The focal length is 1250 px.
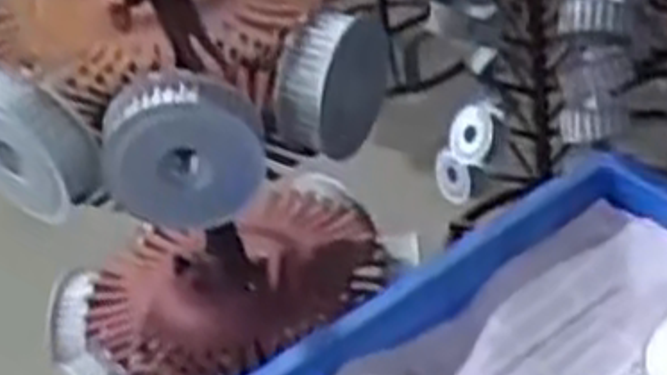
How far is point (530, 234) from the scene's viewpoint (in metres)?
0.768

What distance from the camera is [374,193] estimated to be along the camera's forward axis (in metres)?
1.297

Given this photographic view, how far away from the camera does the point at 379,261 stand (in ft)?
3.161

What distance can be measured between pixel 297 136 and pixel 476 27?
22.7cm

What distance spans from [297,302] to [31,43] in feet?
0.880

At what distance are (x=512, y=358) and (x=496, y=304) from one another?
0.038 meters

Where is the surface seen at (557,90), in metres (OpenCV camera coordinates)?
(0.179, -0.078, 0.999)

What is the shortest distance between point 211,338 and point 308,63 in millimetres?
279

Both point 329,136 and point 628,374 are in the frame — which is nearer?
point 628,374

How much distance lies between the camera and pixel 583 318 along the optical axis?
0.743 metres

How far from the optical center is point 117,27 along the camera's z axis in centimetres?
78.3

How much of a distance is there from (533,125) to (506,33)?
0.084 m

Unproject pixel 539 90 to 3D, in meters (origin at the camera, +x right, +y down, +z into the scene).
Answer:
(0.168, -0.080, 1.021)

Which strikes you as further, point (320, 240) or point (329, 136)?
point (320, 240)

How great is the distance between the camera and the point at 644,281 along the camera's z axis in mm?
756

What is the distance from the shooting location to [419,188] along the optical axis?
1.267m

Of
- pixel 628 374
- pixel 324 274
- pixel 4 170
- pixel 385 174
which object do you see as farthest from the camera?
pixel 385 174

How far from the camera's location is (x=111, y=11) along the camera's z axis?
784 millimetres

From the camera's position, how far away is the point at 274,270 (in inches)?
38.39

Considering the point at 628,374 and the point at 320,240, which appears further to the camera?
the point at 320,240

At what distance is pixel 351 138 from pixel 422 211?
490 millimetres

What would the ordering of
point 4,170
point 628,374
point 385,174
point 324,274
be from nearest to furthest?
point 628,374, point 4,170, point 324,274, point 385,174

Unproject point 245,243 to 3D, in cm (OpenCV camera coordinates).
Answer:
(-6.8, 4.4, 98.0)
